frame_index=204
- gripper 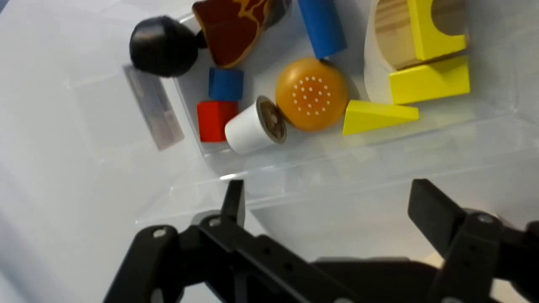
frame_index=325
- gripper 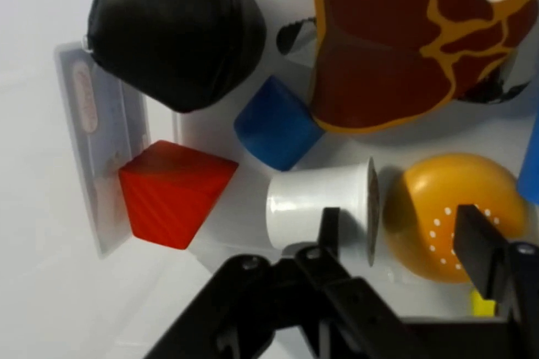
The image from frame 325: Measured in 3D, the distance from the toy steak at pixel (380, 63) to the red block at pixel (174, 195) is 9.9 cm.
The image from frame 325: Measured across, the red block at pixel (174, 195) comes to 4.0 cm.
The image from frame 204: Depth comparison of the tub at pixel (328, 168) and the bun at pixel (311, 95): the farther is the tub.
